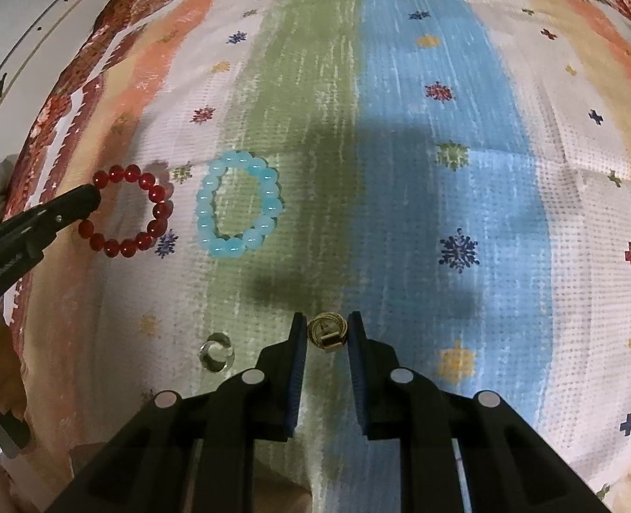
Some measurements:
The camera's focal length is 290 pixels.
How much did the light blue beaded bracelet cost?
Can't tell from the photo
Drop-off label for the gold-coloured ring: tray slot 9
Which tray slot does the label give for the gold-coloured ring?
Slot 9
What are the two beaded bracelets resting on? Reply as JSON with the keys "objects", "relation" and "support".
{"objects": "two beaded bracelets", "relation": "on", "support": "cloth"}
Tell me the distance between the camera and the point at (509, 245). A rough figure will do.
5 inches.
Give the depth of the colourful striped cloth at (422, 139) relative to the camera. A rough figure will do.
6 inches.
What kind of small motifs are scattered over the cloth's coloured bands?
Snowflake-like and cross-shaped motifs
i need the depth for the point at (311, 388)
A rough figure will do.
6 inches.
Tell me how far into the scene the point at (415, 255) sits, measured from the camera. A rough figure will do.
6 inches.
